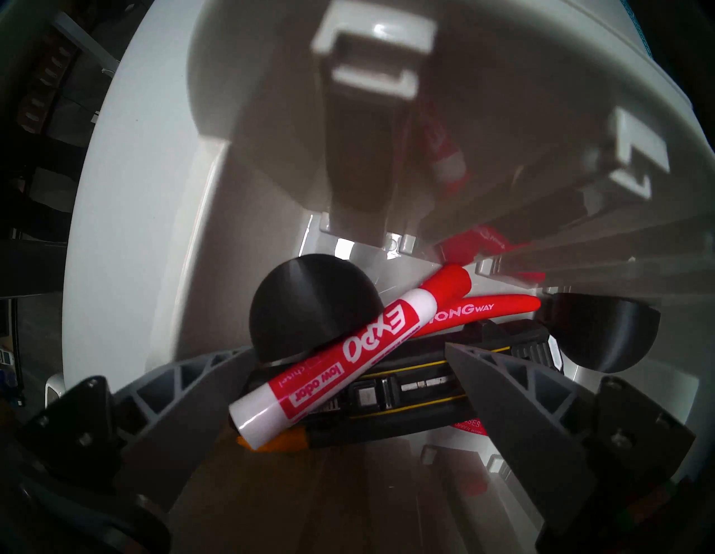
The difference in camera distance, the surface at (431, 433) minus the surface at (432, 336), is 2 cm.
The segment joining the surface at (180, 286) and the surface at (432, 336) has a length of 11 cm.
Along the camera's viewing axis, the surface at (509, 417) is 7 cm out.
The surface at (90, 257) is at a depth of 14 cm.
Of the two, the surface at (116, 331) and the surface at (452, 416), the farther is the surface at (116, 331).
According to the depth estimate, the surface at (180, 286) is 8 cm from the camera.
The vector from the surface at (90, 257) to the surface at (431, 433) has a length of 24 cm.
